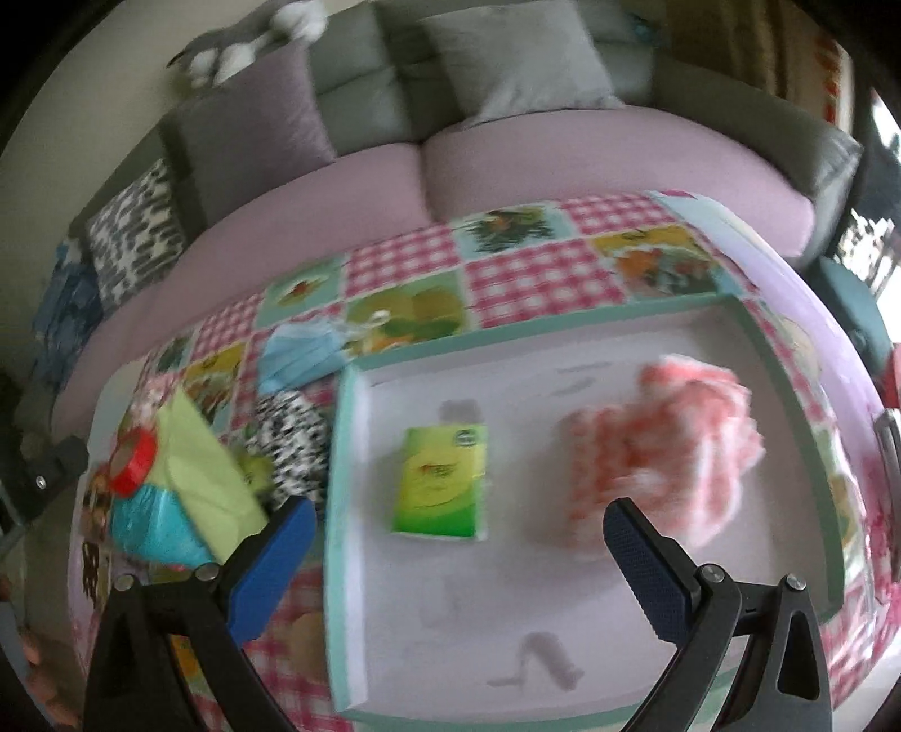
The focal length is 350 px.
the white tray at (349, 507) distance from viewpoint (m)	0.199
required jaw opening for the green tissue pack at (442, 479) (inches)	1.8
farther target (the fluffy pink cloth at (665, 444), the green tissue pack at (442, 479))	green tissue pack
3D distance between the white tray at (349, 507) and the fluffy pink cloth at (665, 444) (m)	0.179
